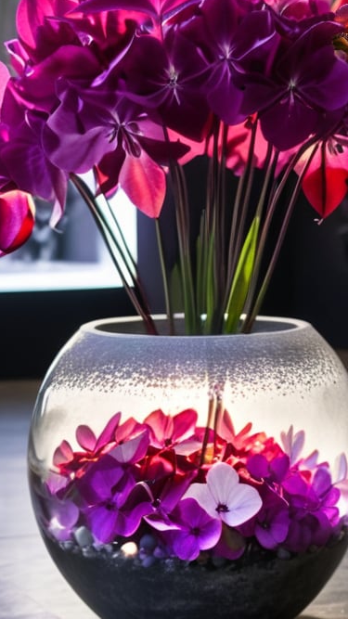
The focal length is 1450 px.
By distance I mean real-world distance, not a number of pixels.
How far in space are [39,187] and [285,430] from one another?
10.7 inches

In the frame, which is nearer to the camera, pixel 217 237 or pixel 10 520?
pixel 217 237

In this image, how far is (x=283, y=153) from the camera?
1.26 m

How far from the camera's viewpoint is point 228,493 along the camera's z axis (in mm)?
1128

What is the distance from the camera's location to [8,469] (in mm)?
2400

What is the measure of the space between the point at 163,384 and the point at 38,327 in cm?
292

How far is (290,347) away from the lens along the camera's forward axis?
1.18 m

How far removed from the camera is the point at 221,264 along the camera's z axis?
3.98ft

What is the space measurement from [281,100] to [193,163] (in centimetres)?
289

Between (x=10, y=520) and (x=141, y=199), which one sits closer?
(x=141, y=199)

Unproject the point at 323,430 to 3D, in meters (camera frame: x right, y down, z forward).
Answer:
(0.12, 0.10, 1.17)

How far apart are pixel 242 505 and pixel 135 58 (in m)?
0.35

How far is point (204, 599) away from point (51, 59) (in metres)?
0.44

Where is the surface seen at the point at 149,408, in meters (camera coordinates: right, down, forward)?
(-0.02, 0.08, 1.14)

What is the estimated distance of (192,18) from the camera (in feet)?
3.61

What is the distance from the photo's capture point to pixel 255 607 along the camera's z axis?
1181mm

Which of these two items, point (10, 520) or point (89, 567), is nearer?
point (89, 567)

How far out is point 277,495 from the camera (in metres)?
1.14

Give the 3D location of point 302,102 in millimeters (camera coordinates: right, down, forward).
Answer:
(98, -158, 1099)

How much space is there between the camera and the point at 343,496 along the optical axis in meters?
1.19

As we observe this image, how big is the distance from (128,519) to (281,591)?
0.14 m
